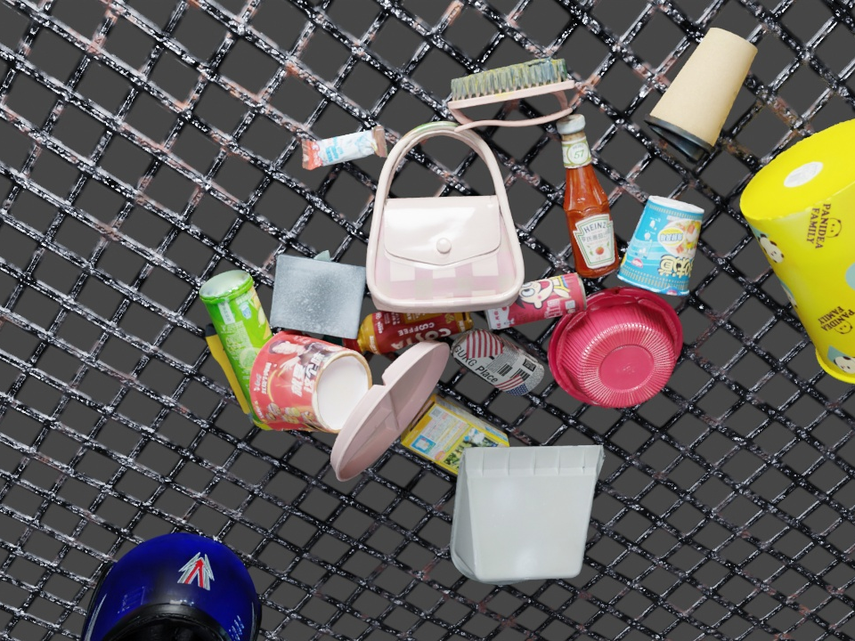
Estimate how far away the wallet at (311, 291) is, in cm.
107.5
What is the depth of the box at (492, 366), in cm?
113.2
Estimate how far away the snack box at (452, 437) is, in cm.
120.9
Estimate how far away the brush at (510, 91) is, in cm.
96.7
